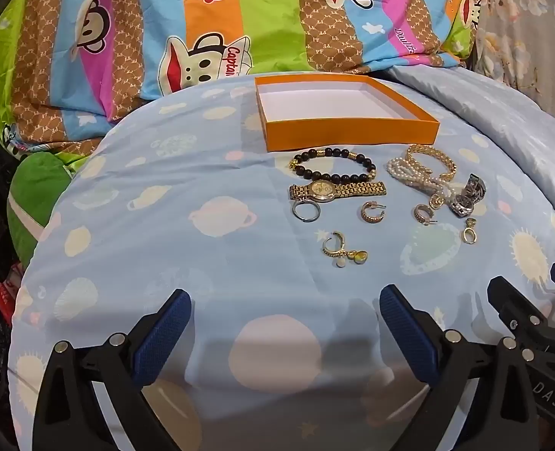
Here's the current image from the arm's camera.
<question>The spot at pixel [442, 130] or the spot at pixel [153, 119]: which one is farther away from the camera?</question>
<answer>The spot at pixel [153, 119].</answer>
<question>Estimate the distance from the camera to the spot at pixel [214, 91].</question>
<answer>37.4 cm.</answer>
<question>What's the distance to the spot at pixel [199, 315] from the camera position?</question>
<answer>12.3 cm.</answer>
